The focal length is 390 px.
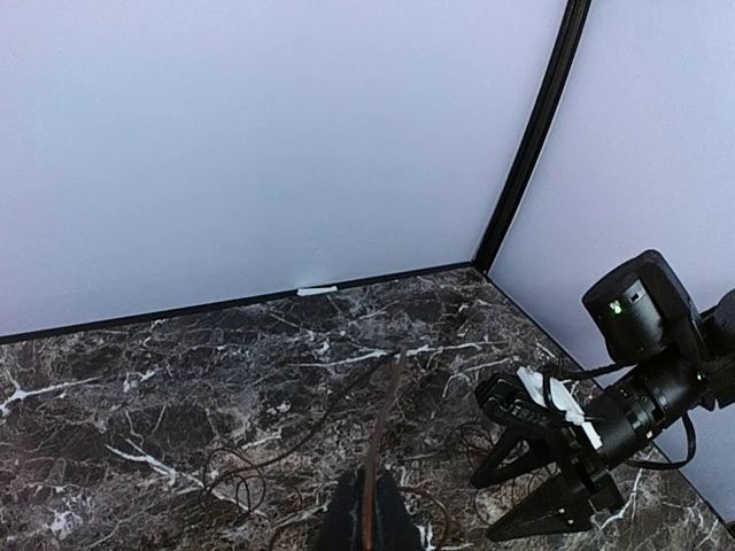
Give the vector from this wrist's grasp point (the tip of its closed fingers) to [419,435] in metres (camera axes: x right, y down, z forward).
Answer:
(0.066, 0.121, 0.316)

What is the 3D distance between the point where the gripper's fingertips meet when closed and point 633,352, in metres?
0.23

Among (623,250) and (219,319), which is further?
(623,250)

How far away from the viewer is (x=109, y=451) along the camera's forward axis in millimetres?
303

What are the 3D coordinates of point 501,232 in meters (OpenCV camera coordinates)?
(0.284, -0.089, 0.743)

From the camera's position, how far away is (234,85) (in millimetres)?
376

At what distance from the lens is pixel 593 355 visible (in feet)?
1.99

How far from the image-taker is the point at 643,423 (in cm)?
21.5

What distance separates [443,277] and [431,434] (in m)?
0.33

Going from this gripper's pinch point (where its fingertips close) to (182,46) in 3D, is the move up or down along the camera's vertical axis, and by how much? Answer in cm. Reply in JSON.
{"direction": "up", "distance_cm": 28.5}

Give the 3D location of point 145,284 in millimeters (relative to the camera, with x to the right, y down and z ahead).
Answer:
(-274, 9, 458)

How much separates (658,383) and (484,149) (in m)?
0.50

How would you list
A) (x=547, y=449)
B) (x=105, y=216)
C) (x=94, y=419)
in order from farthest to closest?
(x=105, y=216), (x=94, y=419), (x=547, y=449)

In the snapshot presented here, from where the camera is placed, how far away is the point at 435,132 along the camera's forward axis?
0.55 metres

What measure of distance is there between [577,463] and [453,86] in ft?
1.63

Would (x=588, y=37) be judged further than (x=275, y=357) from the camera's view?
Yes

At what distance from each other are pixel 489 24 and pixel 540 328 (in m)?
0.50

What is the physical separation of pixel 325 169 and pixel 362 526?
1.547 feet

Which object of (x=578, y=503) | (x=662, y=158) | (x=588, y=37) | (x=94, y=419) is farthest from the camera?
(x=588, y=37)

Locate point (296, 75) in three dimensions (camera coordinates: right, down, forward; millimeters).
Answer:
(-69, -228, 402)

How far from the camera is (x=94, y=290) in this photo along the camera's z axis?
0.42 metres

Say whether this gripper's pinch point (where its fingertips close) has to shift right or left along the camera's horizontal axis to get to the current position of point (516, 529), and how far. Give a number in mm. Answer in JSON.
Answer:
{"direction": "right", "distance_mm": 113}

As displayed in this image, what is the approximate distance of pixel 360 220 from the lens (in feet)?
1.91

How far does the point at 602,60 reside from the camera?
0.50 m

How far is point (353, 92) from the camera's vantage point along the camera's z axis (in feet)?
1.48

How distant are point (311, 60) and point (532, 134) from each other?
0.44m

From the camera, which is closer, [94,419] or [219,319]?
[94,419]
